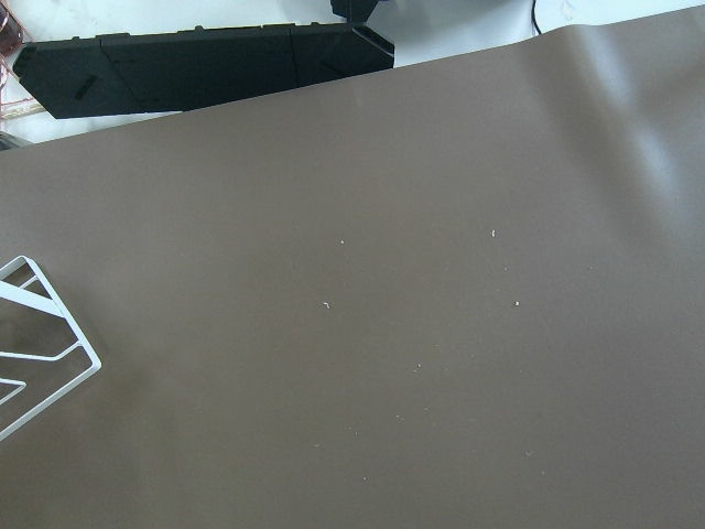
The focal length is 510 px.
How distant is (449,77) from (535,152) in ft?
0.397

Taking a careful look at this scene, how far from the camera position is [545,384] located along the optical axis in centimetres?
46.0

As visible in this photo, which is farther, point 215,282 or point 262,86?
point 262,86

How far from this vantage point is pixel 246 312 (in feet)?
1.558

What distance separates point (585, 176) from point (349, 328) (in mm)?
283

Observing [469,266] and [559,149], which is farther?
[559,149]

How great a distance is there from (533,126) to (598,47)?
12.7 cm

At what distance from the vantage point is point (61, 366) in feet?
1.505

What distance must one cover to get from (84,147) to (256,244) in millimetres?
206

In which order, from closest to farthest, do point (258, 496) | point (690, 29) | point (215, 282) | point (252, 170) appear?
1. point (258, 496)
2. point (215, 282)
3. point (252, 170)
4. point (690, 29)

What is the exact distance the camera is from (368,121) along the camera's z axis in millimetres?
530

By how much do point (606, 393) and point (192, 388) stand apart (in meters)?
0.370

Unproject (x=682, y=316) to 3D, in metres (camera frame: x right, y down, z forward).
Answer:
(0.309, 0.046, 0.479)

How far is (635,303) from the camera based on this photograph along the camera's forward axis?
48.2 cm

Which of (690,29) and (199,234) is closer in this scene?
(199,234)

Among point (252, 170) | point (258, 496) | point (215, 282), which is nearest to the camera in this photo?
point (258, 496)

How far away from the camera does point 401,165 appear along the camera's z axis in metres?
0.517

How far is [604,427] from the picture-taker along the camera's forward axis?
0.451m

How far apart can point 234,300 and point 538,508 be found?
322mm

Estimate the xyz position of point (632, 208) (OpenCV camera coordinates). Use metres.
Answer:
(0.278, -0.058, 0.508)

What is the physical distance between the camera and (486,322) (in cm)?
47.5

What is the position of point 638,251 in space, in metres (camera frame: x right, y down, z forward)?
(0.276, -0.015, 0.496)

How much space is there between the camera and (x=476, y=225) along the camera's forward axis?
1.643 feet
